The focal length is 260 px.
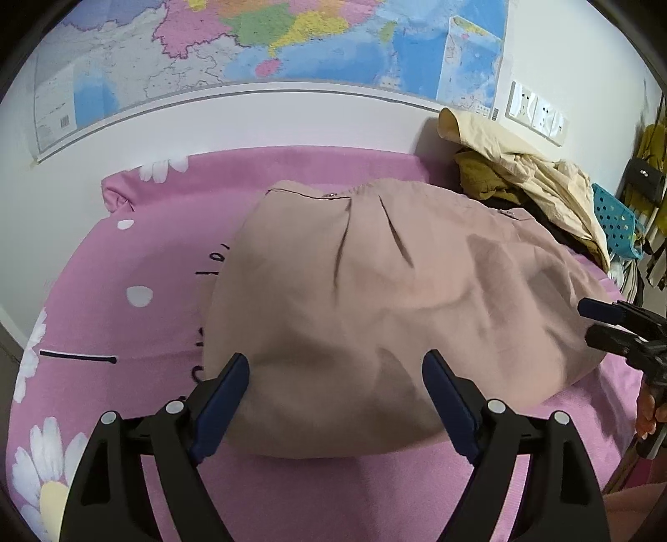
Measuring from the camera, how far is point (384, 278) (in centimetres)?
18.3

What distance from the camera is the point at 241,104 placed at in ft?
1.050

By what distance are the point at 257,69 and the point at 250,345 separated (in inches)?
15.87

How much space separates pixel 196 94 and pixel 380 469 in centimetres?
51.0

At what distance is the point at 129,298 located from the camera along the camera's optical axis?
0.189 meters

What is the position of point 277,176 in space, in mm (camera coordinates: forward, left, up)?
(396, 95, 179)

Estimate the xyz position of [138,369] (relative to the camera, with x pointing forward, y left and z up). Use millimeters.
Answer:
(145, 149, -64)

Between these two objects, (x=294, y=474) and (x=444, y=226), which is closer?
(x=294, y=474)

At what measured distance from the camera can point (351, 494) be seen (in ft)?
0.375

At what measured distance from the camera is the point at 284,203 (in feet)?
0.749

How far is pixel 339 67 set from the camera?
308mm

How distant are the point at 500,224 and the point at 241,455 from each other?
360mm

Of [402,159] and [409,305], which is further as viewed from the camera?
[402,159]

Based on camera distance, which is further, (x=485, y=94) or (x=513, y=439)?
(x=485, y=94)

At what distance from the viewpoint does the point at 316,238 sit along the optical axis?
0.647 ft

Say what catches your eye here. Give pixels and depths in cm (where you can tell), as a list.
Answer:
- coloured map (271, 37)
- pink bedsheet (138, 249): 23.9 cm
- cream garment (530, 175): 34.7 cm
- beige-pink garment (375, 300): 17.3 cm

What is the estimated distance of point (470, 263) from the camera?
0.708 feet

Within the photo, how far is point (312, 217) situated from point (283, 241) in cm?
4.2
